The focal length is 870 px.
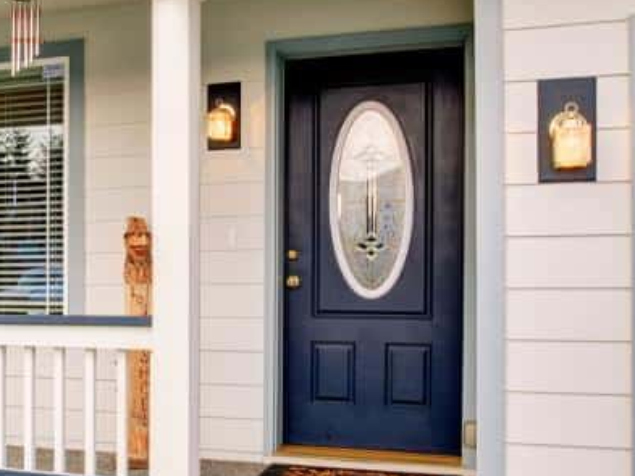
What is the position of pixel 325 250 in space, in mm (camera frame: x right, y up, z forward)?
(23, -65, 4275)

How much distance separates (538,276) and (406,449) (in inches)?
61.9

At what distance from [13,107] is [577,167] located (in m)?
2.98

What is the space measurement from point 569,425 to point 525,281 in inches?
18.0

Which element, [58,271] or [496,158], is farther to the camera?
[58,271]

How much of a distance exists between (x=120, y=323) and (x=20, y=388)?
160cm

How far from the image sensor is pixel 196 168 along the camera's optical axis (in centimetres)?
311

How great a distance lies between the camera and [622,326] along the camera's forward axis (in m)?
2.88

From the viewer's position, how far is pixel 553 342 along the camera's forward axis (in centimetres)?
290

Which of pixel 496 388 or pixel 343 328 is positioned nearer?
pixel 496 388

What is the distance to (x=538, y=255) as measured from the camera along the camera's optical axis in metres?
2.92

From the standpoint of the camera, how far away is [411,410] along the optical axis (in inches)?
165

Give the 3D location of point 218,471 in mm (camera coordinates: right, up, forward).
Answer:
(-443, -1054, 3882)

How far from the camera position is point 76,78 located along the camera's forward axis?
444 cm

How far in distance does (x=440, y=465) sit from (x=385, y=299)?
30.8 inches

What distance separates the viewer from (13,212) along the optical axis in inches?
179

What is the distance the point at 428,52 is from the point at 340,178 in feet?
2.25

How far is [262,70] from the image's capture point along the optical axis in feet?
13.8

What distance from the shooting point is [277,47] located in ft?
13.8

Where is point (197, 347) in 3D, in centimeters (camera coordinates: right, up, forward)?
(-43, -39, 309)
